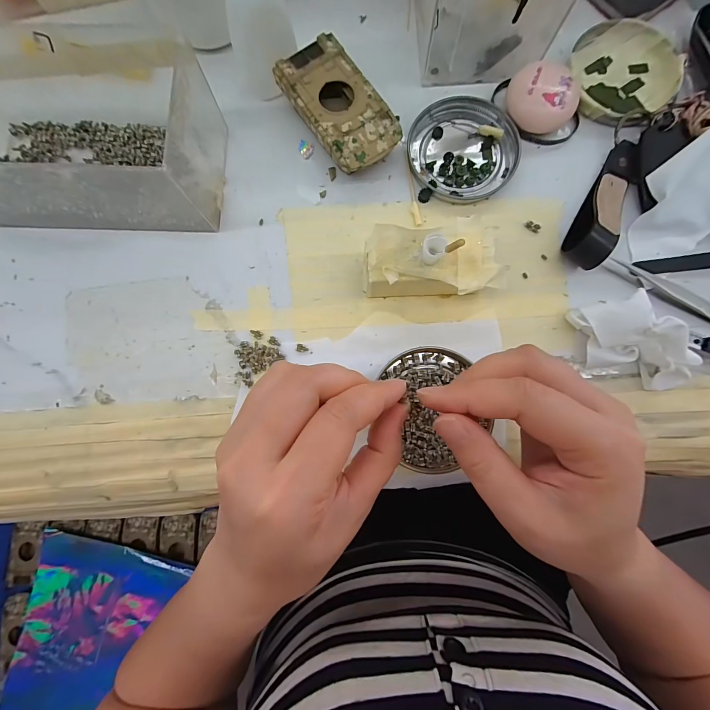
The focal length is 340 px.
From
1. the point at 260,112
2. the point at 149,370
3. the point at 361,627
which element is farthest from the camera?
the point at 260,112

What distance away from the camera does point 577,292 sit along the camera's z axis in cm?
23.1

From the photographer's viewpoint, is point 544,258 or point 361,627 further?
point 544,258

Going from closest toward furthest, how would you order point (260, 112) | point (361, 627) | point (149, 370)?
point (361, 627)
point (149, 370)
point (260, 112)

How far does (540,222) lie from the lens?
24.2cm

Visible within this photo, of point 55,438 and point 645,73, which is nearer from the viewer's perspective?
point 55,438

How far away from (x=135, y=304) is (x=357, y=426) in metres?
0.202

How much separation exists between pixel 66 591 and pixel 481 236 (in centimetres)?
70.2

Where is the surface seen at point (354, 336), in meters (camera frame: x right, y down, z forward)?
(0.000, -0.013, 0.235)

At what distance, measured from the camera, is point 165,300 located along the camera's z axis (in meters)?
0.242

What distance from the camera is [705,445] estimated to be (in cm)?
21.7

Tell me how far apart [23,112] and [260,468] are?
1.093 ft

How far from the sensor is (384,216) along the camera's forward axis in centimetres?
24.7

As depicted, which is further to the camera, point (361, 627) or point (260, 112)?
point (260, 112)

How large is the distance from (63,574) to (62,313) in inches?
18.67

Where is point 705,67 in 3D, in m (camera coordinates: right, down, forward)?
(0.259, -0.212, 0.248)

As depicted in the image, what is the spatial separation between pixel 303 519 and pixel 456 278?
0.517 feet

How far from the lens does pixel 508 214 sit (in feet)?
0.803

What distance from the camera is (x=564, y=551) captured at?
0.148 m

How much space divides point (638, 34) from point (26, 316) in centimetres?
49.9

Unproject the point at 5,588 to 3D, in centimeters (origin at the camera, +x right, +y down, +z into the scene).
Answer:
(-49.3, 32.9, 47.5)

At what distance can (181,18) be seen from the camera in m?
0.245

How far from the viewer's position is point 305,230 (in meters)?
0.246
